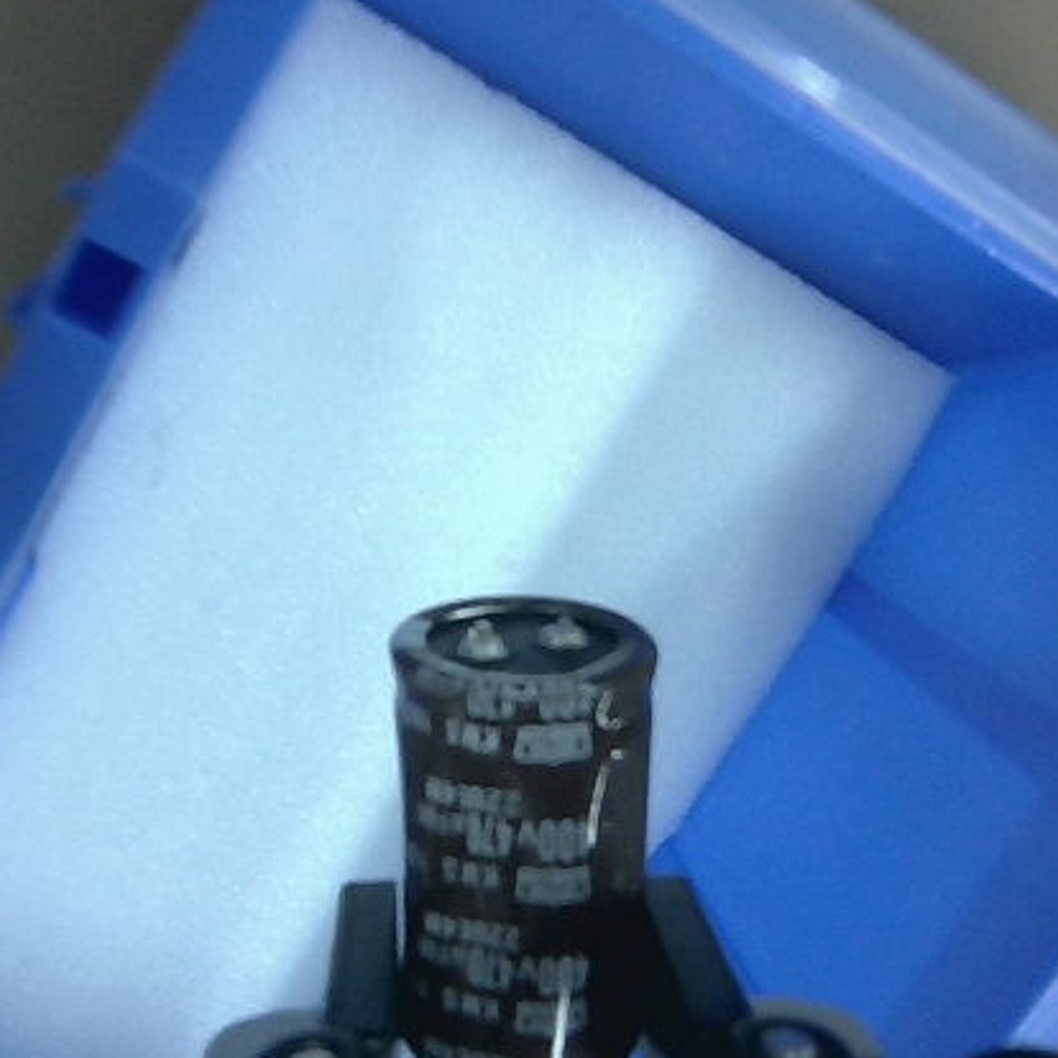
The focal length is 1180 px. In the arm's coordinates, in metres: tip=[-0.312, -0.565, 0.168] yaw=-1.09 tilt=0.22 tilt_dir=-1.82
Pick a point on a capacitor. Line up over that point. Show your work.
Capacitor: at (520, 842)
Going straight down, the gripper lands at: (514, 947)
Gap right in the image ≈ -0.004 m
Gap up in the image ≈ 0.029 m
Image right, in the arm's axes = (cos(yaw), sin(yaw)) = (cos(-1.09), sin(-1.09)) = (0.462, -0.887)
Image up, in the arm's axes = (-sin(yaw), cos(yaw)) = (0.887, 0.462)
Move = gap right × image right + gap up × image up = -0.004 × (0.462, -0.887) + 0.029 × (0.887, 0.462) = (0.024, 0.017) m
Goal = tip + move = (-0.312, -0.565) + (0.024, 0.017) = (-0.288, -0.548) m
Length of the move = √(0.024² + 0.017²) = 0.029 m
Lined up before moving (within 0.02 m)? 0.029 ≥ 0.02, so no
